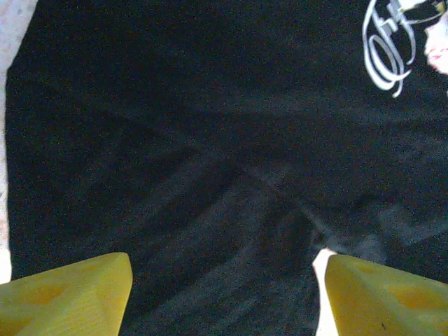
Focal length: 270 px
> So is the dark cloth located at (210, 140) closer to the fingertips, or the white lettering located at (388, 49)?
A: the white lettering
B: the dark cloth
B
